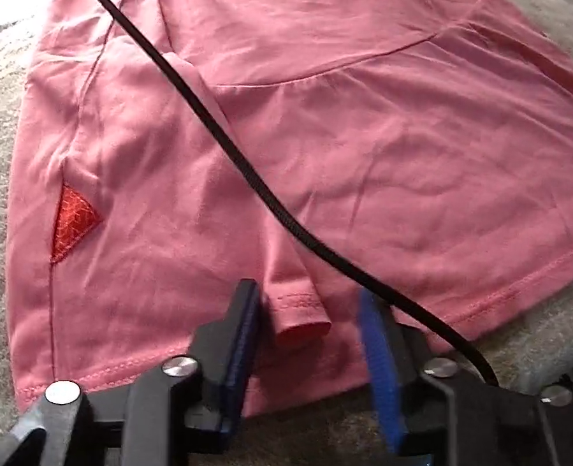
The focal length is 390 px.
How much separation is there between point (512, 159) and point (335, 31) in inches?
4.66

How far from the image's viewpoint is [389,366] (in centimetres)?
8.1

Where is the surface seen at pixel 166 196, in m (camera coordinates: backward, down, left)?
(-0.143, -0.013, 0.046)

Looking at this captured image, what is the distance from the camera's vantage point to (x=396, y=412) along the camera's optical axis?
2.75 inches

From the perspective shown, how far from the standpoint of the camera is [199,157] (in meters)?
0.151

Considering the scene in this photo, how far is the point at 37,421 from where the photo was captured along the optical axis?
0.192ft

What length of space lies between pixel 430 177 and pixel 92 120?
0.152m

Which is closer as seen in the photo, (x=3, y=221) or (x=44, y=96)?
(x=3, y=221)

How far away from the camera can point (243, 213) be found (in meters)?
0.143

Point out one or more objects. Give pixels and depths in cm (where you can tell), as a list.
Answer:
- small pink T-shirt [337,92]: 17.4 cm
- black cable [203,98]

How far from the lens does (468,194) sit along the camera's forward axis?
15.3 cm

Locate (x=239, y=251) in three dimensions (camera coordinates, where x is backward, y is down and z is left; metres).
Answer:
(-0.136, 0.006, 0.016)

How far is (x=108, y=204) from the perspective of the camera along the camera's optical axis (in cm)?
13.9

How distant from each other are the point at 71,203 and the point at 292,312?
95 millimetres

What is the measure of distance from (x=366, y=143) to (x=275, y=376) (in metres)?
0.101

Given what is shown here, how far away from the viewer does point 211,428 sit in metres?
0.067

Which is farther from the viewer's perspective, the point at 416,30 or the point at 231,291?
the point at 416,30

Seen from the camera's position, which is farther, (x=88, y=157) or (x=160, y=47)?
(x=160, y=47)
